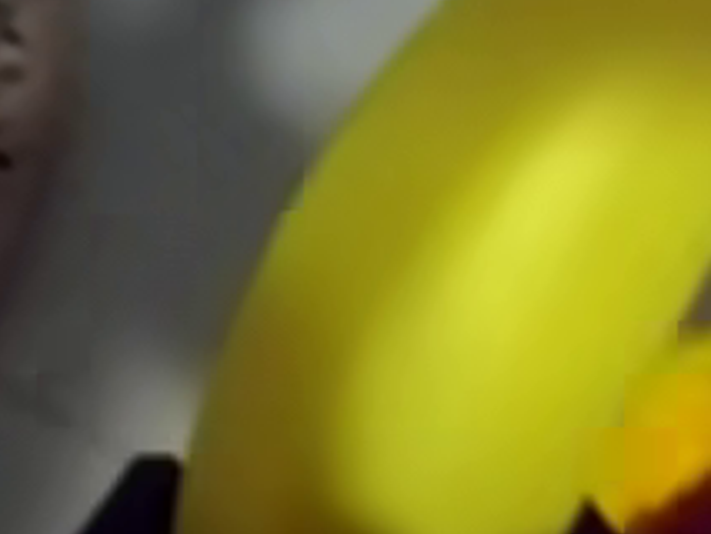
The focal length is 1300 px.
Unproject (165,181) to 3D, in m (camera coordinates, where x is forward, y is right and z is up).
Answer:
(0.352, -0.052, 0.023)

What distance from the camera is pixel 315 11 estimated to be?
1.172ft

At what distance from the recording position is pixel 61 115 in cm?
34.4

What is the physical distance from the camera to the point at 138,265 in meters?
0.353

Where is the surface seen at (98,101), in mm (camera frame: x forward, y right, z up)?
(346, -70, 44)

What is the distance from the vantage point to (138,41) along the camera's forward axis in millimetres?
348

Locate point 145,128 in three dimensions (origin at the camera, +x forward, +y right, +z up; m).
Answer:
(0.350, -0.057, 0.038)

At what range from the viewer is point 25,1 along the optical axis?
1.075 ft

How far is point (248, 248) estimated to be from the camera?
35.9 cm

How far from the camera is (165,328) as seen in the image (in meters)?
0.356

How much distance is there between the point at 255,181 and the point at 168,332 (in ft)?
0.157

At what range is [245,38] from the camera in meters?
0.354

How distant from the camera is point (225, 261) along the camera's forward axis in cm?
35.8
